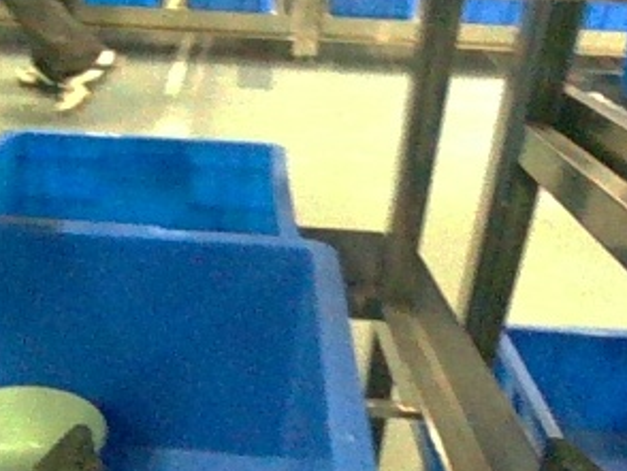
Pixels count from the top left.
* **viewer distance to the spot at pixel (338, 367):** 0.41 meters.
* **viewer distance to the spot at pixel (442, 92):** 0.91 meters.
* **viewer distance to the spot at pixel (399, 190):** 0.94 meters.
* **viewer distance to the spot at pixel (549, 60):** 0.89 meters.
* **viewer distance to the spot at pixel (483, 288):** 0.98 meters.
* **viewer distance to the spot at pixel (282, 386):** 0.60 meters.
